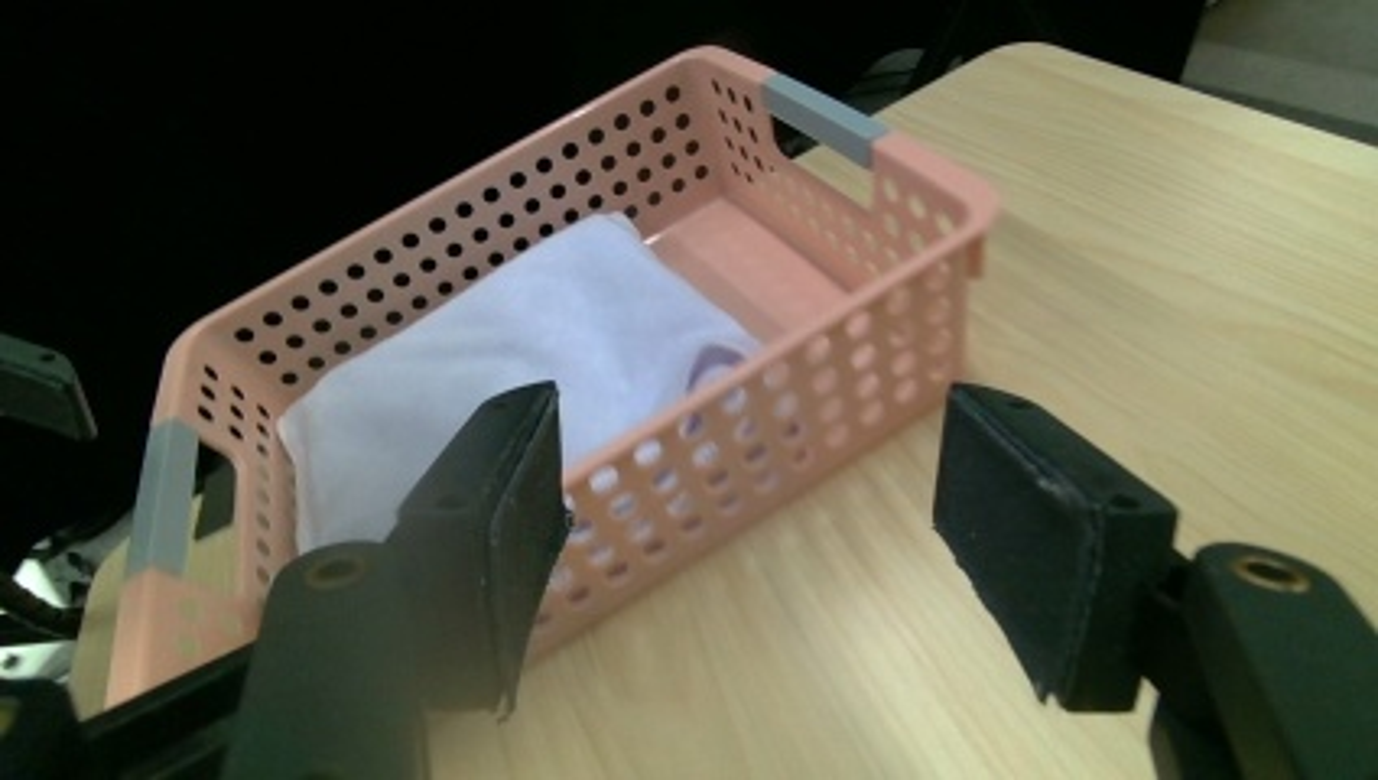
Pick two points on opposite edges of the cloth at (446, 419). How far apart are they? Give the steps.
Actual size ~ 19.7 cm
Edge pixels: (300, 509), (680, 278)
Size in the image = sqrt((680 - 300)**2 + (509 - 278)**2) = 445 px
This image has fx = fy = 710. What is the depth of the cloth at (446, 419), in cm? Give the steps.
Depth = focal length * actual size / size in the image = 710 * 19.7 / 445 = 31.4 cm
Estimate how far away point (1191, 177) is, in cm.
30.6
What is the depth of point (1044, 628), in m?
0.08
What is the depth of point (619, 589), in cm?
25.4
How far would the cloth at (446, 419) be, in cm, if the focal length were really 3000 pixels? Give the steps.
Depth = focal length * actual size / size in the image = 3000 * 19.7 / 445 = 132.8 cm
